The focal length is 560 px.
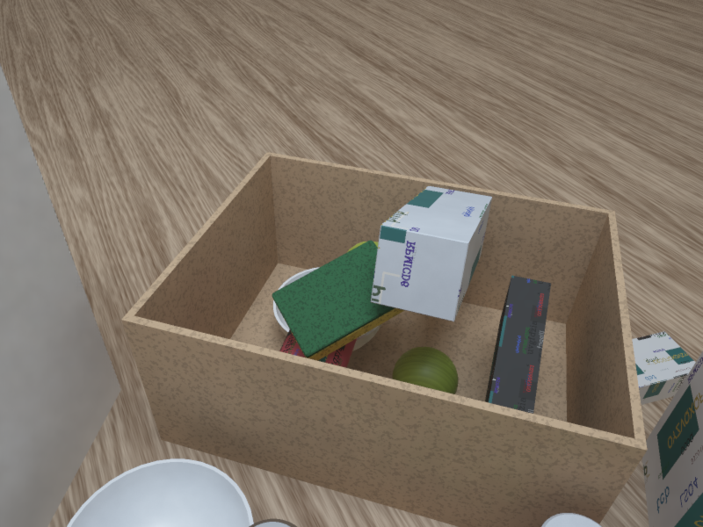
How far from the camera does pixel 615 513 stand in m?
0.514

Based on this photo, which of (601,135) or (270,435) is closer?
(270,435)

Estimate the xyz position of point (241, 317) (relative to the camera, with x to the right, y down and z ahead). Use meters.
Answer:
(-0.135, 0.066, 0.684)

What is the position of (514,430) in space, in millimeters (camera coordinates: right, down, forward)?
(116, 120, 398)

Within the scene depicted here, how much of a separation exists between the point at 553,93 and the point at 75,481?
1.202m

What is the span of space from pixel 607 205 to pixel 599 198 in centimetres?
2.0

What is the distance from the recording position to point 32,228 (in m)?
0.433

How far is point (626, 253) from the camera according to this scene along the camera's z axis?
2.689 ft

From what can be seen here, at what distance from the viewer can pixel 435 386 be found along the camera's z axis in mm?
549

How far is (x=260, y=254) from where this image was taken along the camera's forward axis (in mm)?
704

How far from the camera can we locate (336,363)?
513 mm

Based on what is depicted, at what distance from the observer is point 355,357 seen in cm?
64.6

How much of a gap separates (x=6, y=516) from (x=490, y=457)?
37.7 cm

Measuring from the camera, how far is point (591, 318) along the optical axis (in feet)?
1.870

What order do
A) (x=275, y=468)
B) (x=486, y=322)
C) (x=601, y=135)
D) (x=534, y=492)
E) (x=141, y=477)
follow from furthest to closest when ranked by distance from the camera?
(x=601, y=135) → (x=486, y=322) → (x=275, y=468) → (x=141, y=477) → (x=534, y=492)

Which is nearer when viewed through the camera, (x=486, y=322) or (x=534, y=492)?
(x=534, y=492)

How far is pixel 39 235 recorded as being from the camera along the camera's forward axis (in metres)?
0.443

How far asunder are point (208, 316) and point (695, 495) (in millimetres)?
464

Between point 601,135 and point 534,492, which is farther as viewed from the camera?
point 601,135

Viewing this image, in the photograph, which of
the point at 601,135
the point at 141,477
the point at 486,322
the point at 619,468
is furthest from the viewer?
the point at 601,135

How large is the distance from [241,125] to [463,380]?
72.2 cm

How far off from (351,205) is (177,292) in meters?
0.250

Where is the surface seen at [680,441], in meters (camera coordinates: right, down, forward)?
(0.282, 0.152, 0.478)
